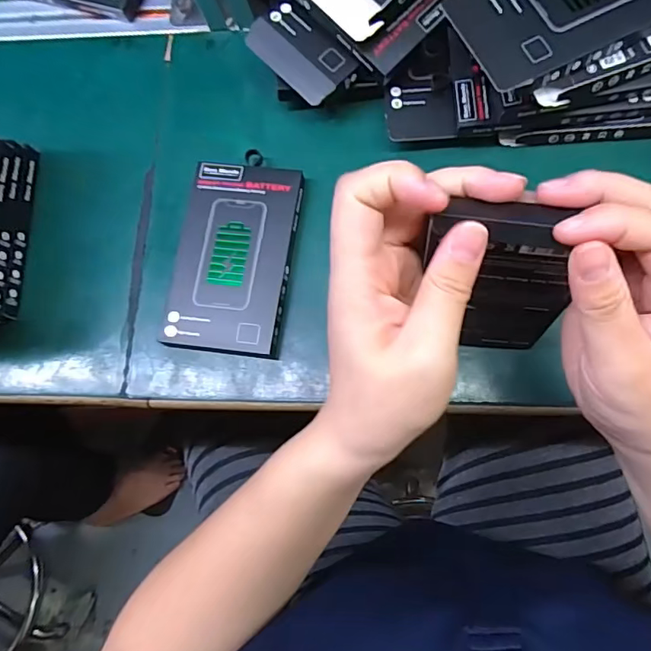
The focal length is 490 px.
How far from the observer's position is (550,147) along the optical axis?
0.33 metres

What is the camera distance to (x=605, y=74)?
0.28 m

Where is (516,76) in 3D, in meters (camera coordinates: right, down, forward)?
(0.112, -0.145, 0.273)

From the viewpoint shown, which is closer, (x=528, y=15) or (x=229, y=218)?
(x=528, y=15)

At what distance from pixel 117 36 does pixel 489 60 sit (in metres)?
0.31

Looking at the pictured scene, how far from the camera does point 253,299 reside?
33.1 cm

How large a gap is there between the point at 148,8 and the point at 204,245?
227 millimetres

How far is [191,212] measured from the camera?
357mm

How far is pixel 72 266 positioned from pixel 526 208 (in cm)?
32.2

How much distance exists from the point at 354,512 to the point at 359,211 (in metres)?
0.42

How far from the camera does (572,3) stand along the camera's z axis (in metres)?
0.28

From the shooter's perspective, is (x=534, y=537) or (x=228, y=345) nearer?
(x=228, y=345)

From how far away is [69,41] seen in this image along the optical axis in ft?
1.35

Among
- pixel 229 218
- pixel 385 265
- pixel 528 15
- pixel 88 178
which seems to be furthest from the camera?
pixel 88 178

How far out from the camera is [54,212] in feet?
1.28

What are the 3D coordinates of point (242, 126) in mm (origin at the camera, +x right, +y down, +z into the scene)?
(-61, -152, 379)

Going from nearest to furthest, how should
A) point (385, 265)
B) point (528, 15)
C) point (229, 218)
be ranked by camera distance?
point (385, 265), point (528, 15), point (229, 218)

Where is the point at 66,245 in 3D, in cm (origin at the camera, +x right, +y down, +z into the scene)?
(-18.9, -5.9, 38.1)

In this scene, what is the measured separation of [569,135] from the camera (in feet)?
1.07

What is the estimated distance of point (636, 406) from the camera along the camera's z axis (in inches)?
7.46

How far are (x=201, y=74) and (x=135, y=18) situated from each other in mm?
81

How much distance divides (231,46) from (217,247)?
0.587ft

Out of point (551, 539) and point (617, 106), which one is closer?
point (617, 106)
